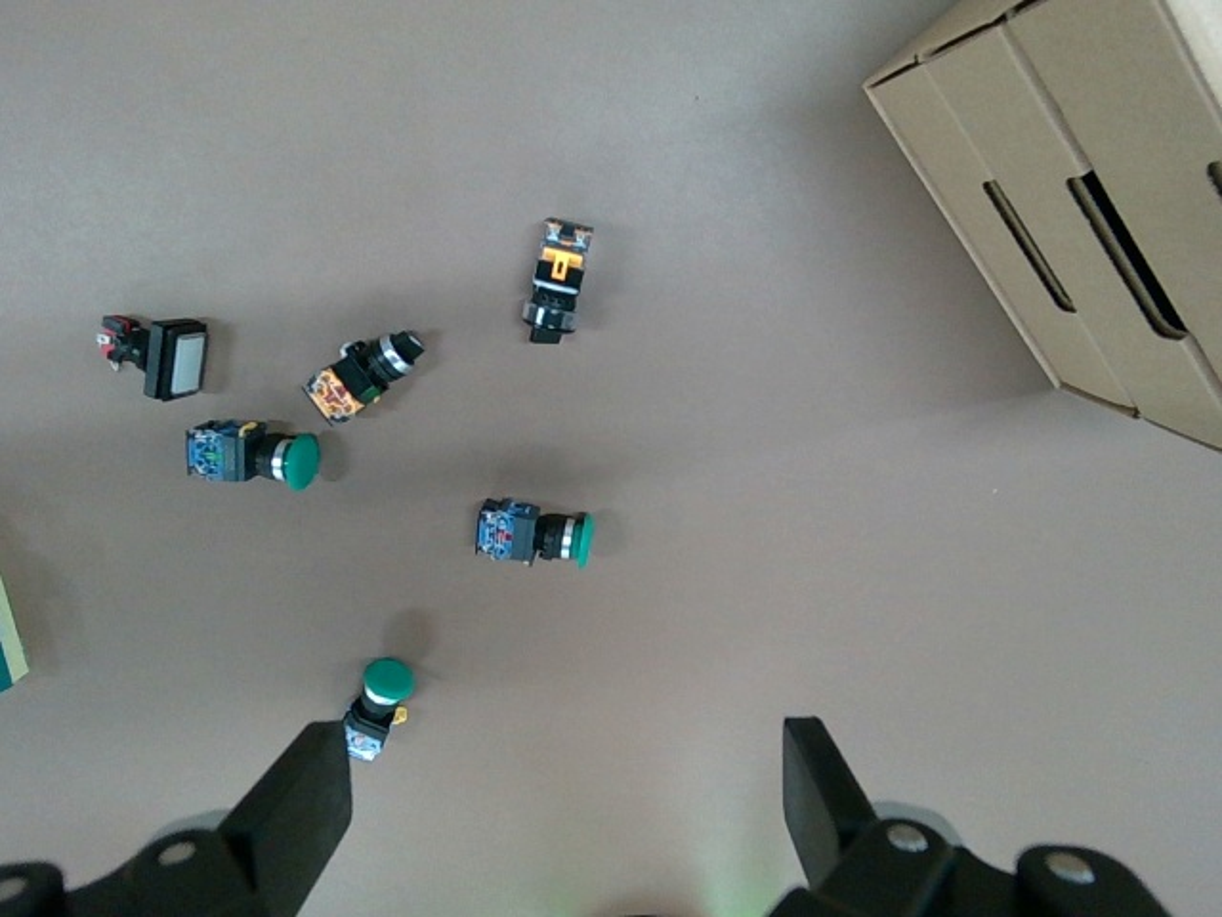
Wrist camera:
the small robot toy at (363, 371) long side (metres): 0.079
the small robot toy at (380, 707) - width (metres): 0.044
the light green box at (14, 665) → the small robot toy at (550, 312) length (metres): 0.498
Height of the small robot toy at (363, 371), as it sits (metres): 0.028
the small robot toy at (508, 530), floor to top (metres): 0.031
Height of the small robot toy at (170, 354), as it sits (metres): 0.035
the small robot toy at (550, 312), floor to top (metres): 0.035
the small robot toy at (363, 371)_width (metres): 0.038
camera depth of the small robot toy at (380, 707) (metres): 0.547
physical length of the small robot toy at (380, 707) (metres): 0.083
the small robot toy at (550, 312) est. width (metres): 0.029
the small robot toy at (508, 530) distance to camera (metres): 0.502
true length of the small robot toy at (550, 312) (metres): 0.076
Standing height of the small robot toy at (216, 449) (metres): 0.031
